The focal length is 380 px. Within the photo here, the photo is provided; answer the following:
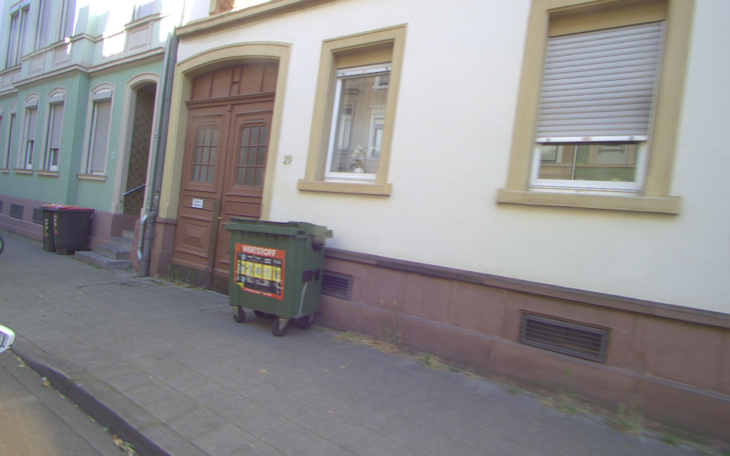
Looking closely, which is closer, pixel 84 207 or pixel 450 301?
pixel 450 301

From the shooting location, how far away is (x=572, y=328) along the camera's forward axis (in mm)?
3580

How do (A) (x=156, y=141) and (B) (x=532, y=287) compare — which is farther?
(A) (x=156, y=141)

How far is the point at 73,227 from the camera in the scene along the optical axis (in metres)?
8.36

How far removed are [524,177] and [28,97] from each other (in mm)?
14279

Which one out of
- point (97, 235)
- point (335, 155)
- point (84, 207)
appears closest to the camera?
point (335, 155)

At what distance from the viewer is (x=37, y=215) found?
1028 cm

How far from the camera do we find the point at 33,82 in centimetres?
1080

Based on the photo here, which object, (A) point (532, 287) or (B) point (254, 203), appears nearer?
(A) point (532, 287)

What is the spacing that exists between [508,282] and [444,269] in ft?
2.33

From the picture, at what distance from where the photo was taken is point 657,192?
333 cm

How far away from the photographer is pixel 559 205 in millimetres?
3674

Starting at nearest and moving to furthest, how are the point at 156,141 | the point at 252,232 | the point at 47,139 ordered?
the point at 252,232
the point at 156,141
the point at 47,139

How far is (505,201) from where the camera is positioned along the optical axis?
3964 mm

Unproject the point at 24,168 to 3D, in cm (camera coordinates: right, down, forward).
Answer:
(-1043, -205, 1144)

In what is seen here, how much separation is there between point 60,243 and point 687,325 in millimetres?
10750

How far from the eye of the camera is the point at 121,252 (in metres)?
7.74

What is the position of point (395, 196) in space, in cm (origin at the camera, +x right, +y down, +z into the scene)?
(36, -51, 473)

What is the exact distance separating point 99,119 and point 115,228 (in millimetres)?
3025

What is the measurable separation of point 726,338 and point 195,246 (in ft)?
24.3

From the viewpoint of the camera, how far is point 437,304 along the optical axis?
4.29 meters

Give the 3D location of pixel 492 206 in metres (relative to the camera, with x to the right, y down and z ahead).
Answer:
(1.38, -0.34, 4.13)

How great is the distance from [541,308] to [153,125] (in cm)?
795
